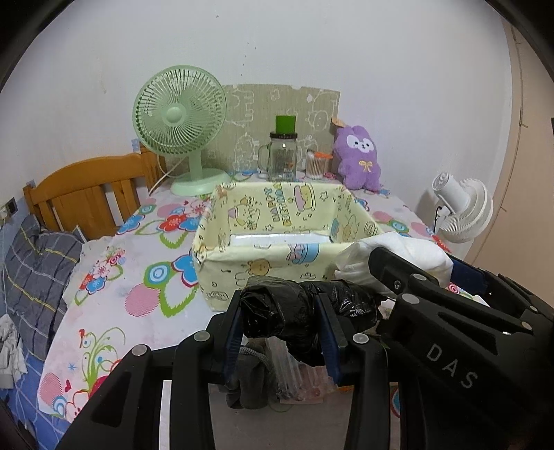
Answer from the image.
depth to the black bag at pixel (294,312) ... 96 millimeters.
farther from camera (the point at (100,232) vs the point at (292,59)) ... The point at (100,232).
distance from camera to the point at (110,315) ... 208 millimeters.
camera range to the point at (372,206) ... 487 millimeters.
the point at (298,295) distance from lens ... 102 millimeters.
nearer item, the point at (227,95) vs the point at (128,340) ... The point at (128,340).
